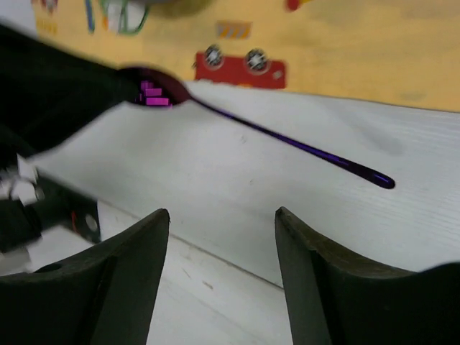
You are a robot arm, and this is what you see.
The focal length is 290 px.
The spoon near [160, 90] is positioned to the gripper's left.
The forward distance from the fingertips along the gripper's axis to the spoon near [160, 90] is 9.3 cm.
